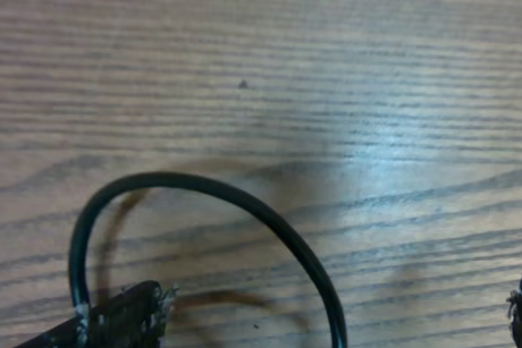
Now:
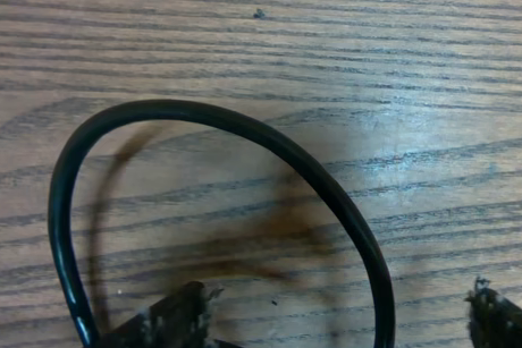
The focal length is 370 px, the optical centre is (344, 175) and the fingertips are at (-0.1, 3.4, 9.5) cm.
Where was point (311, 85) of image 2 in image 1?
[287, 143]
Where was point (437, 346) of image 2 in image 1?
out of view
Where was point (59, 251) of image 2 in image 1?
[76, 287]
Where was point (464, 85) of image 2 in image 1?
[415, 141]
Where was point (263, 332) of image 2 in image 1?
out of view
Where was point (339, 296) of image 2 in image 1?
[310, 320]
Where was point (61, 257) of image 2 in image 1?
[77, 292]
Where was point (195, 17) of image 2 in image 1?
[190, 87]
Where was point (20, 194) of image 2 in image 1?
[40, 237]
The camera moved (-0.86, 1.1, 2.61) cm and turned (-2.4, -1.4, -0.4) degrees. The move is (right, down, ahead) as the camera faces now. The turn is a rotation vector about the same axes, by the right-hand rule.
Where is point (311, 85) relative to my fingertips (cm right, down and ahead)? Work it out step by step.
Match in image 1: (287, 143)
Lens distortion: small
Corrected for the turn = (287, 143) rotated by (2.4, 1.4, 0.4) degrees = (296, 127)
Shift in y = 127 − 85 = 42 px
Pixels from centre = 127 − 175 = -48 px
Depth = (focal length × move down − pixels from centre × move ahead) ÷ shift = (370 × 1.1 − (-48) × 2.61) ÷ 42 = (407 − (-125.28)) ÷ 42 = 532.28 ÷ 42 = 12.7 cm
Right of the camera = (x − centre x) × depth ÷ focal length = (311 − 344) × 12.7 ÷ 370 = -1.1 cm
Down from the camera = (y − centre y) × depth ÷ focal length = (85 − 175) × 12.7 ÷ 370 = -3.1 cm
Offset = (right, down, depth) − fingertips = (-1.1, -3.1, 12.7) − (-0.1, 3.4, 9.5) = (-1.0, -6.5, 3.2) cm
Between the fingers? no
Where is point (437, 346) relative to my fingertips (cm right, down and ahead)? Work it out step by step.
Match in image 1: out of view, so can't triangulate
Depth ≈ 13.0 cm
Right of the camera = (x − centre x) × depth ÷ focal length = (437 − 344) × 13.0 ÷ 370 = 3.3 cm
Down from the camera = (y − centre y) × depth ÷ focal length = (346 − 175) × 13.0 ÷ 370 = 6.0 cm
Offset = (right, down, depth) − fingertips = (3.3, 6.0, 13.0) − (-0.1, 3.4, 9.5) = (3.4, 2.6, 3.5) cm
Between the fingers? no
